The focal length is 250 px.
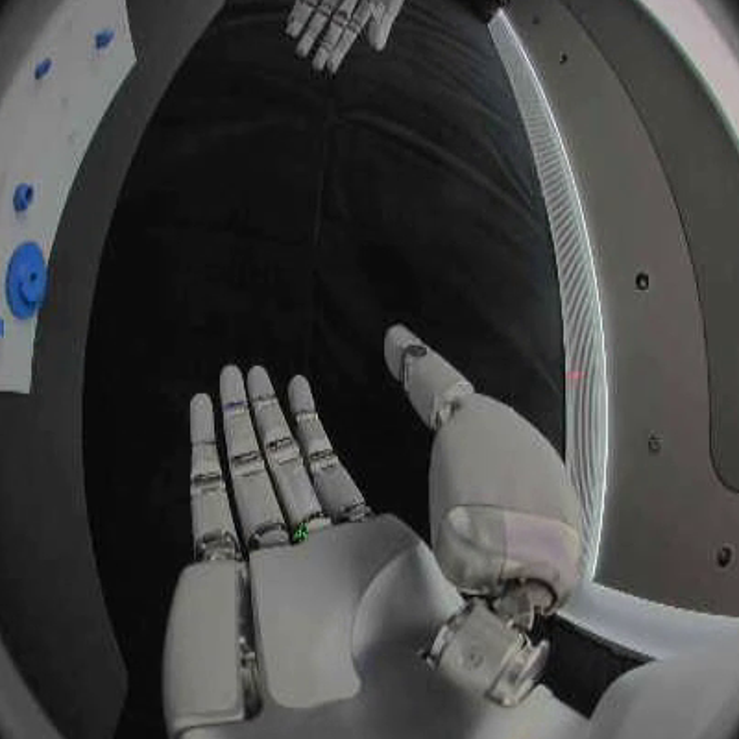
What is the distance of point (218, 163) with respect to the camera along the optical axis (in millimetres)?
570

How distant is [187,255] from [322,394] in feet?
1.518

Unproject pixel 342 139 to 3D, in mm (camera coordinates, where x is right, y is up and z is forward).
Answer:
(-97, 646, 732)

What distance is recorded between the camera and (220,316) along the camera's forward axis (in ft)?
1.784

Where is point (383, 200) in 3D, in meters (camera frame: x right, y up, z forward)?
(0.043, 0.442, 0.743)

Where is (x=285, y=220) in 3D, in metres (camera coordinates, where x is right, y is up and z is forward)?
(-0.236, 0.334, 0.632)

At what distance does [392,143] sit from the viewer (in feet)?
2.601

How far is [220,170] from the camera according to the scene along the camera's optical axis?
1.875 feet

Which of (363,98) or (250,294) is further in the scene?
(363,98)

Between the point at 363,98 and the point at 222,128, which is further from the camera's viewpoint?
the point at 363,98

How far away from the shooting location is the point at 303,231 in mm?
645

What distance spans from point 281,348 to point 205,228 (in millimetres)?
347

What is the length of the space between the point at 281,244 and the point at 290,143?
322mm

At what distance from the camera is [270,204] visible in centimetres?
62.1

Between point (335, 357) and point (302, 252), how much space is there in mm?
251

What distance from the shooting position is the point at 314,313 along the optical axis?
0.629 meters

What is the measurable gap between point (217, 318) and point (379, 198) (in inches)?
22.34

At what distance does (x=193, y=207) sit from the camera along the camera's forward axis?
534 millimetres

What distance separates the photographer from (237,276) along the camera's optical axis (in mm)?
570

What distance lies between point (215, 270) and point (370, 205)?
48.2 cm

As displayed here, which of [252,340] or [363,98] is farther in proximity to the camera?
[363,98]
